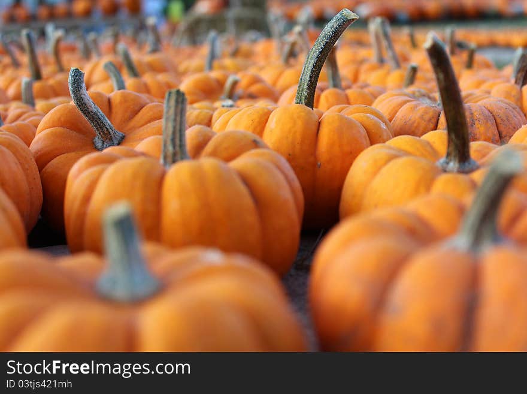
> Which object is longer along its longest side, the thick gray stem located at 124,260 or the orange pumpkin located at 191,193?
orange pumpkin
> What depth does the camera see the thick gray stem located at 124,260 at (centimetres)? Digits only.
25.8
> Along the viewing direction, how far away is the orange pumpkin located at 191,193 (centimetres)? Digits only.
31.8
